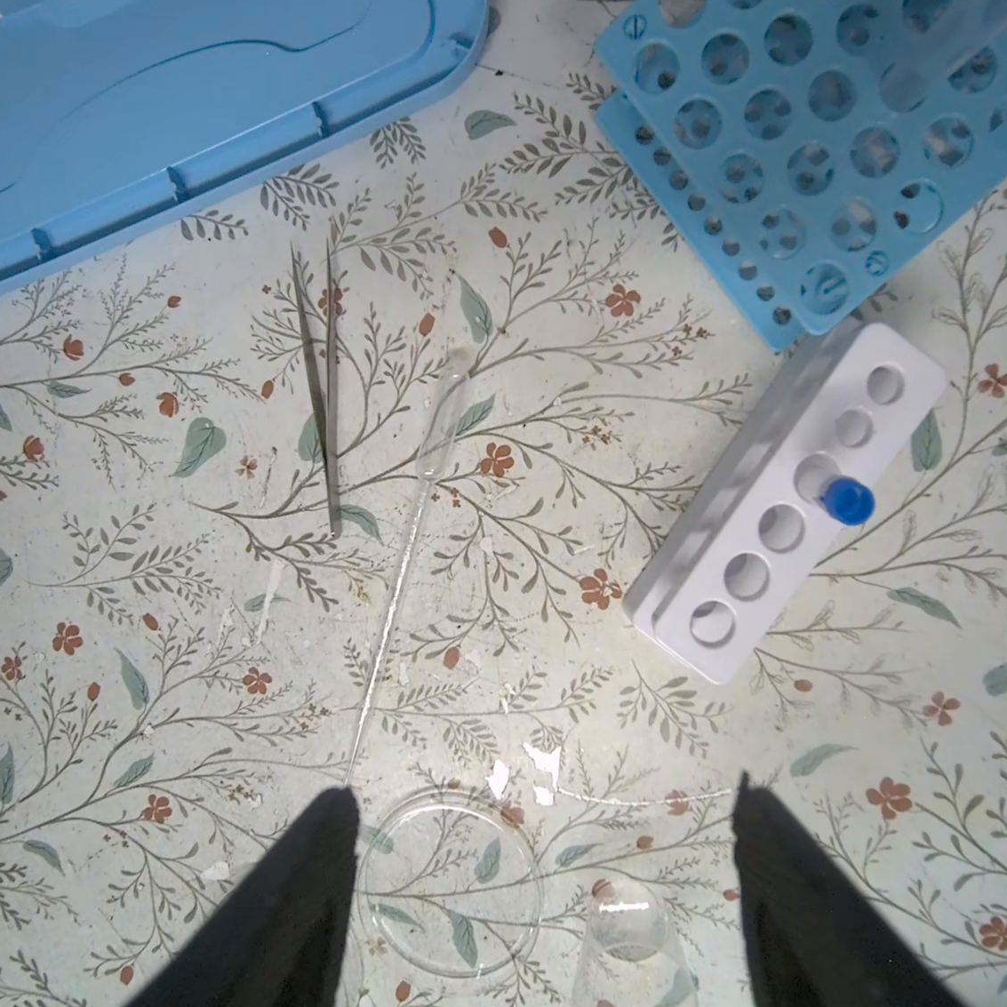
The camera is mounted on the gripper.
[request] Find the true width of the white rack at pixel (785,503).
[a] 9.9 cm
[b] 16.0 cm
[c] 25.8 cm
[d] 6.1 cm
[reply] [d] 6.1 cm
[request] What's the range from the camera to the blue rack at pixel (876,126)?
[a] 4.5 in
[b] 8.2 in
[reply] [b] 8.2 in
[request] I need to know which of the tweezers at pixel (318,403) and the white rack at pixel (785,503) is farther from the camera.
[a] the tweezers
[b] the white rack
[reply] [a] the tweezers
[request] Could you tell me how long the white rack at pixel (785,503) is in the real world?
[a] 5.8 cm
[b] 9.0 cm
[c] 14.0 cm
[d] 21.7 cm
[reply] [c] 14.0 cm
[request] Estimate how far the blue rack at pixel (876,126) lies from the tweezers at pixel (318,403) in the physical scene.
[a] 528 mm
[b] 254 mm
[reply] [b] 254 mm
